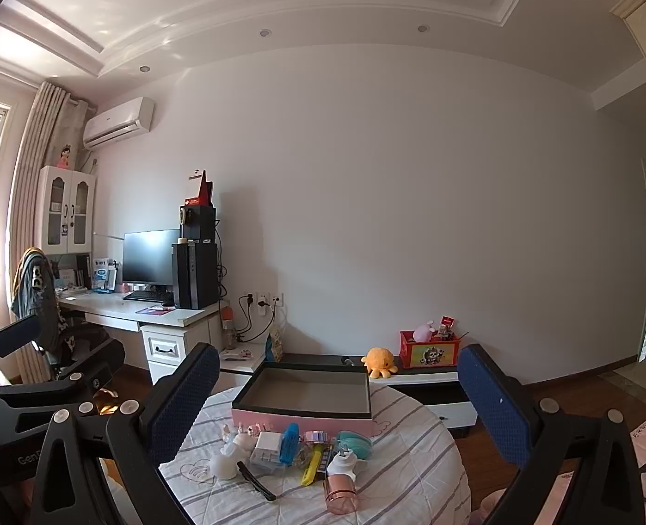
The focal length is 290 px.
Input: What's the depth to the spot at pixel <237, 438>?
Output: 0.416 m.
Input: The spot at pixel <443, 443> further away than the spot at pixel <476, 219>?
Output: No.
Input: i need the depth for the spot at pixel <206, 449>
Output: 0.407 m.
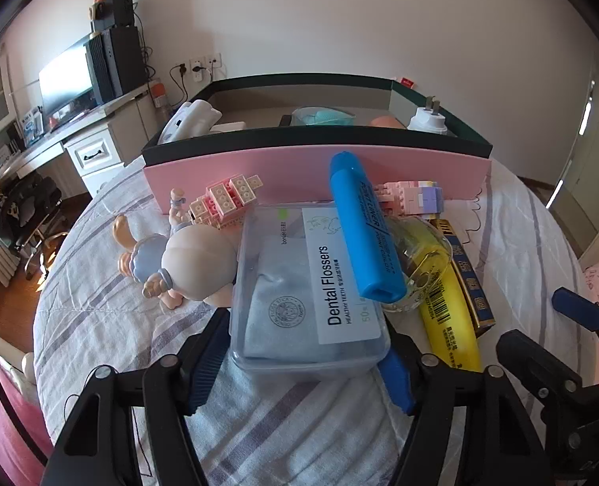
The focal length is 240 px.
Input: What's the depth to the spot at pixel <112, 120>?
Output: 0.658 m.
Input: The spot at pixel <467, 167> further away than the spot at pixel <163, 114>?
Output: No.
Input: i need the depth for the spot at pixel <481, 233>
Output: 0.155 m.
